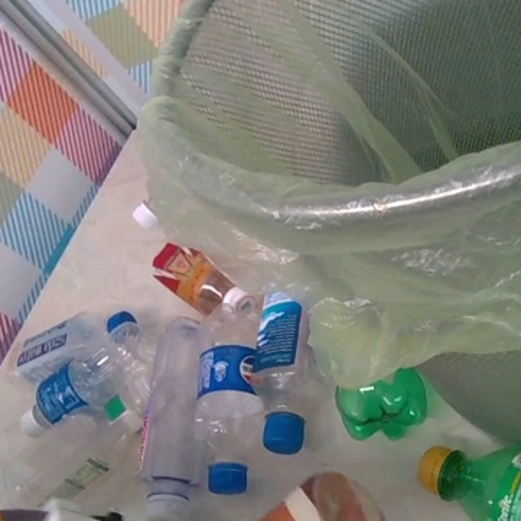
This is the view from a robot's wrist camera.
how wide the blue cap located at 283,436 is?
Answer:
About 0.029 metres, judging by the image.
From this vantage point, how far off is the green bottle located at 517,491?
Answer:
The camera is 0.297 metres from the green bottle located at 517,491.
If I'm looking through this camera, how far away is the blue cap located at 283,436?
Answer:
Around 0.417 metres.
